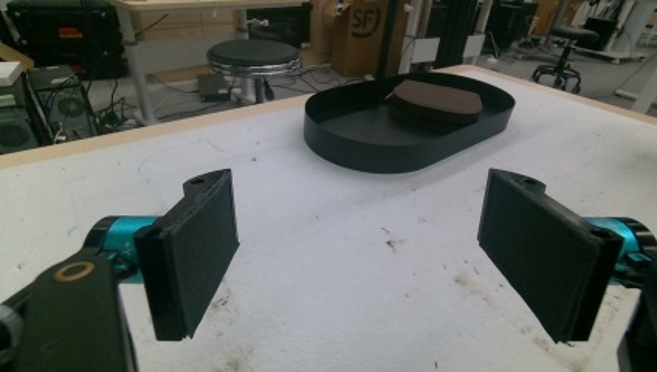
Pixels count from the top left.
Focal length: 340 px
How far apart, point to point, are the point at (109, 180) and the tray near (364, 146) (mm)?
about 217 millimetres
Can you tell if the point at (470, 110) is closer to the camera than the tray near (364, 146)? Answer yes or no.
no
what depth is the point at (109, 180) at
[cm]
about 27.8 centimetres
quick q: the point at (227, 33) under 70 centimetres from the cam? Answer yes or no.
no
